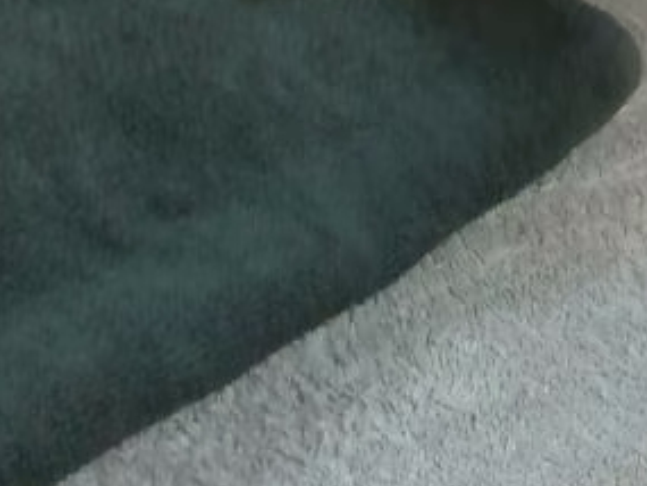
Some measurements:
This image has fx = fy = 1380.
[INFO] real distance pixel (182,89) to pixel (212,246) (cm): 4.3
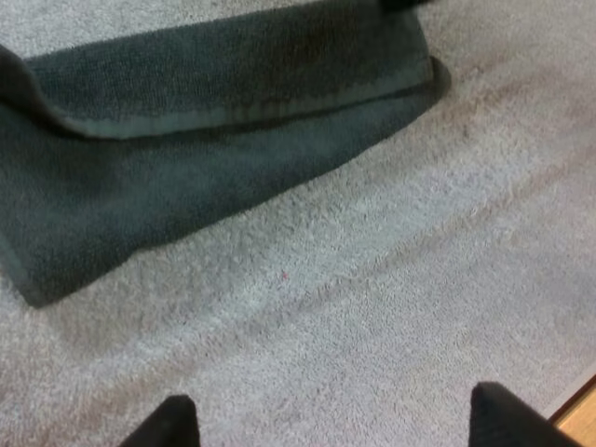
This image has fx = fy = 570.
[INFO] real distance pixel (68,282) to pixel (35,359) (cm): 3.7
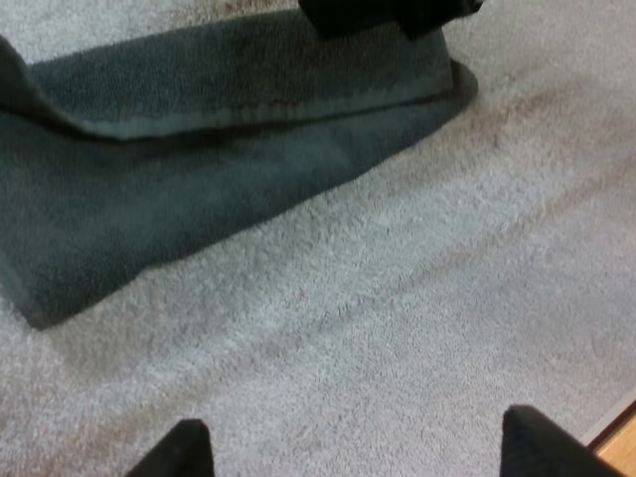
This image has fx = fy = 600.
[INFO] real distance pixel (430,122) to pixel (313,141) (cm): 8.0
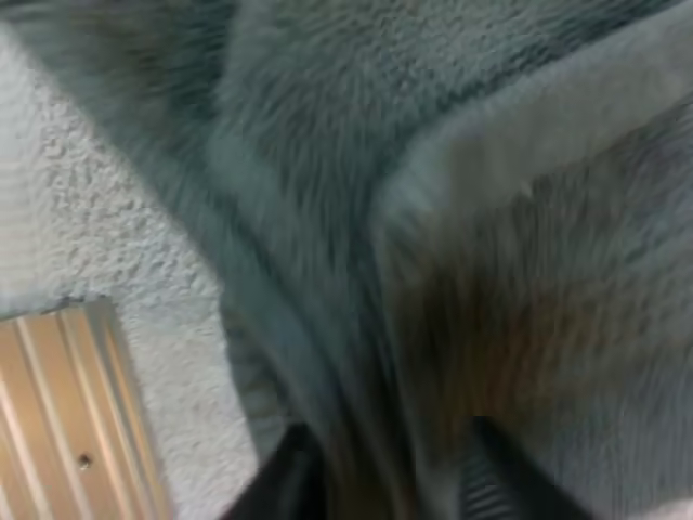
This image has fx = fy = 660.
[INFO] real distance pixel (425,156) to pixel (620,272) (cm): 4.5
